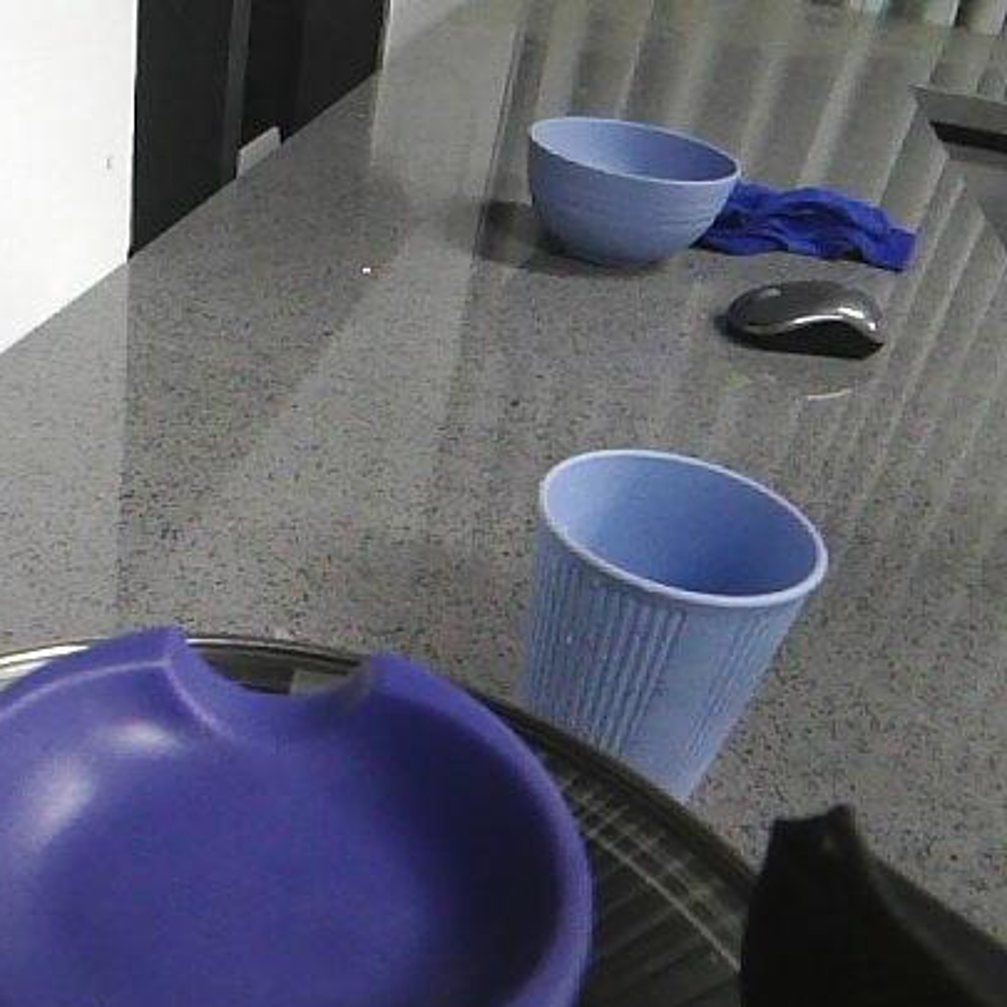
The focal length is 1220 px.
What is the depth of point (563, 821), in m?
0.116
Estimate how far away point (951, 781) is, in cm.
43.5
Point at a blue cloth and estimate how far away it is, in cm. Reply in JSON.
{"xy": [814, 222], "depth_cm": 93.4}
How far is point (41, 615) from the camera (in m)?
0.441
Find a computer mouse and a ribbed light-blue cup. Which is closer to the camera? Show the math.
Computer mouse: at (814, 317), depth ≈ 74.4 cm
Ribbed light-blue cup: at (675, 632), depth ≈ 32.6 cm
Depths: 32.6 < 74.4
Answer: ribbed light-blue cup
